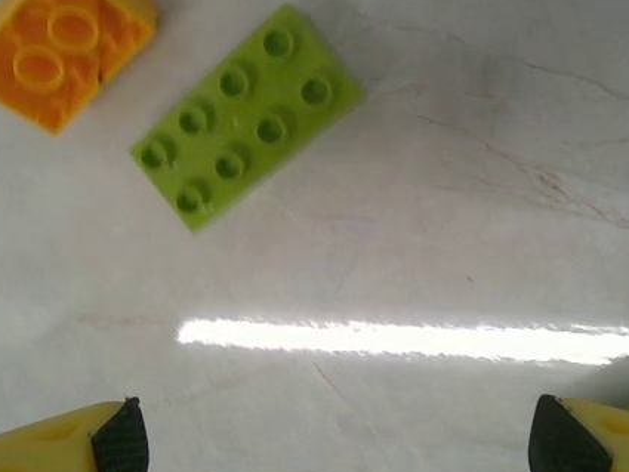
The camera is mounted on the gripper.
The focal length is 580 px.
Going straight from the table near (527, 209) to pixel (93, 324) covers 6in.
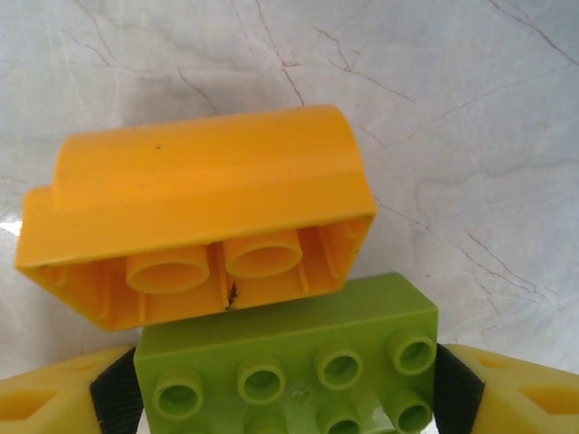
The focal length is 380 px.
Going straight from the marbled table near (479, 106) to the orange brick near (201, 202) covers 3in.
